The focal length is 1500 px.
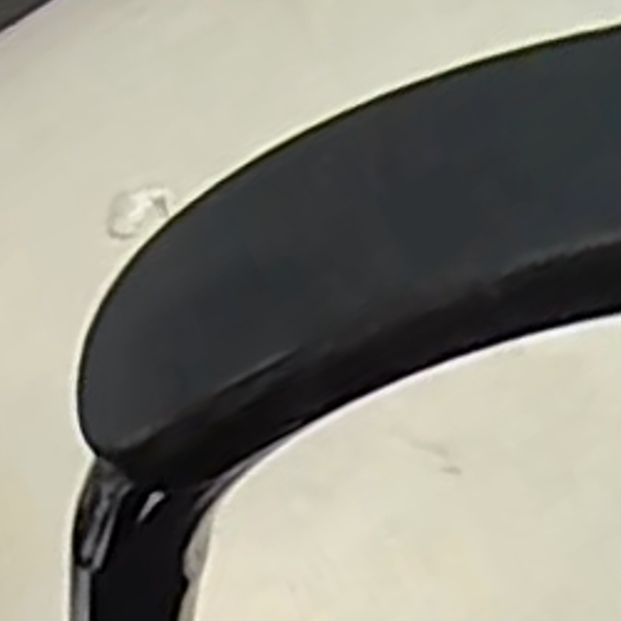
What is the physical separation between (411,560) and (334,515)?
0.172ft

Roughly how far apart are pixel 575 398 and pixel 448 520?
11.5 centimetres

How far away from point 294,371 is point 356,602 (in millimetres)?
685

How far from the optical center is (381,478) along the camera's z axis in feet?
3.010

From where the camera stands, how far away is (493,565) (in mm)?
907

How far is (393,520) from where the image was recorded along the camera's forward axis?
0.911m

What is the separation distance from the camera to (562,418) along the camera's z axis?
3.099 feet

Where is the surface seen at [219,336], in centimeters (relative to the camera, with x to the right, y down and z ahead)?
(-1.4, 0.4, 23.6)

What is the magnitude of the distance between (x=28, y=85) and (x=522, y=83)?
980 millimetres

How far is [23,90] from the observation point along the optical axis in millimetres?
1165

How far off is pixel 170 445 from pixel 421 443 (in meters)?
0.690

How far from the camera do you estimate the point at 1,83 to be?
1170 millimetres

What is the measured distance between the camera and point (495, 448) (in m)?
0.930

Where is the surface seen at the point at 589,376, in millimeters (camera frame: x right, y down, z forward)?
(174, 41, 953)

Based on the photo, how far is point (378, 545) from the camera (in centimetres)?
90.6

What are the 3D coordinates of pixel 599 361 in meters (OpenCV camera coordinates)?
(0.181, 0.031, 0.952)

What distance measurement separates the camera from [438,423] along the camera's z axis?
0.927 metres
